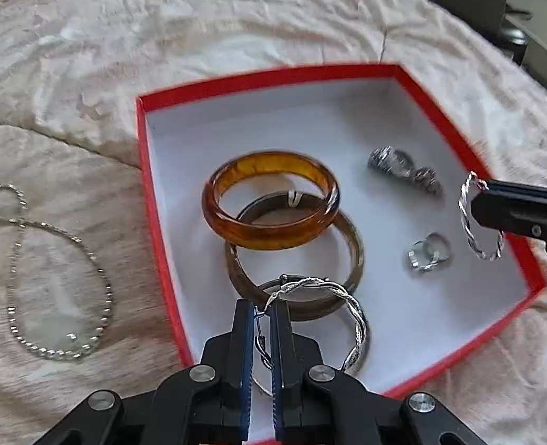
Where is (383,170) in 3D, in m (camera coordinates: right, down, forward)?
(0.077, -0.037, 0.216)

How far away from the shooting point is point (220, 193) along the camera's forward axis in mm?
187

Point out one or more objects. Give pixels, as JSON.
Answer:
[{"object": "red box", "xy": [160, 205]}]

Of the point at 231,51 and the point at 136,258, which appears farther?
the point at 231,51

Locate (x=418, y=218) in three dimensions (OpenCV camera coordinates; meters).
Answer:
(0.096, -0.003, 0.200)

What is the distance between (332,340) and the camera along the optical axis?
158mm

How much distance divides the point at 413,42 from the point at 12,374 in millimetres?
467

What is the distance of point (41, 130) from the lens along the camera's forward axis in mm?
200

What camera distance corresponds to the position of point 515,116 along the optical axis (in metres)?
0.26

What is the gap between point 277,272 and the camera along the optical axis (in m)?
0.17

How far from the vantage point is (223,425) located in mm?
64

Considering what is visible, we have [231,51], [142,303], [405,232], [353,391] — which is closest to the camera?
[353,391]

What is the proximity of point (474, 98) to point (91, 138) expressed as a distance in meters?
0.35

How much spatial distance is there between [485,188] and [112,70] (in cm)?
29.4

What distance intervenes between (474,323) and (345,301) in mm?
90

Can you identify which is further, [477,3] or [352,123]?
[477,3]

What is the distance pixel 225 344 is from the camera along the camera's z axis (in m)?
0.09

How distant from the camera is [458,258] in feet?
0.61
